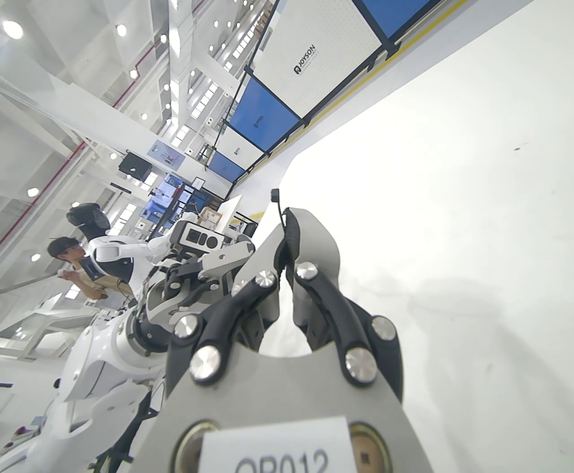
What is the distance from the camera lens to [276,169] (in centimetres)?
312.1

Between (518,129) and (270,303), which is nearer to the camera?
(270,303)

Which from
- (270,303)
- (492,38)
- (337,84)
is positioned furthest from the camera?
(337,84)

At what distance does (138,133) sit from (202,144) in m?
1.513

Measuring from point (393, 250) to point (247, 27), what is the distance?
7.075 meters

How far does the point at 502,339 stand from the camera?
13.0cm

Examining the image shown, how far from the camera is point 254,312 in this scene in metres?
0.086

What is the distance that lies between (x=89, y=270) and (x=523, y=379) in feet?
6.570

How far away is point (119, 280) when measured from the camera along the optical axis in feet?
4.857

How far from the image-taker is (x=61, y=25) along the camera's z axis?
3.261 m

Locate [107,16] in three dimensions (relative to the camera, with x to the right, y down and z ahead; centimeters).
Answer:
(-338.7, -386.6, 365.6)

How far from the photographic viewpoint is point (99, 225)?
1450 mm

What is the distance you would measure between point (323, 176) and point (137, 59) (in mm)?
6812

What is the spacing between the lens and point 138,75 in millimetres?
4903

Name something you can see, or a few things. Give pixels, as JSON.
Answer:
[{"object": "zip tie", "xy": [273, 195]}]

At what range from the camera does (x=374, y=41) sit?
185.3cm

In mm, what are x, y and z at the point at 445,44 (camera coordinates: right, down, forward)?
(1018, -1183, 1317)

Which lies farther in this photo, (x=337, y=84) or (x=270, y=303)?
(x=337, y=84)
